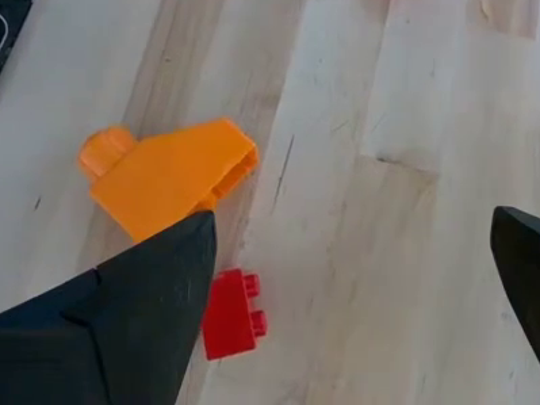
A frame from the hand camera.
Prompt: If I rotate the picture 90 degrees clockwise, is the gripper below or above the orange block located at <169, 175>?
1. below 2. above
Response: 1

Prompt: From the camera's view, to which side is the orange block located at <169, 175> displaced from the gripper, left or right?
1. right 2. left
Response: 2

